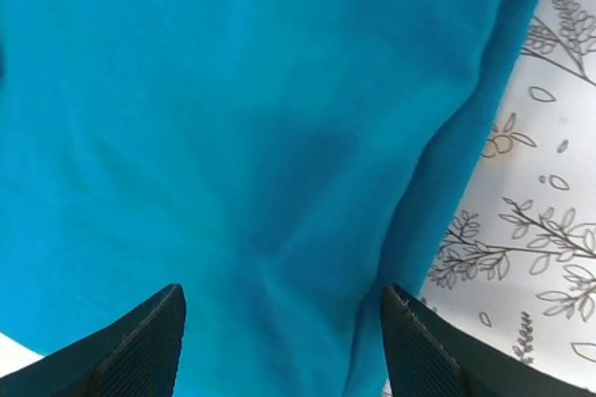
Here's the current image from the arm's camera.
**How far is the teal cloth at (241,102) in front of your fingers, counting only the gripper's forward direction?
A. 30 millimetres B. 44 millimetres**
B

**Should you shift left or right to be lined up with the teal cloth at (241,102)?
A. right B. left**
B

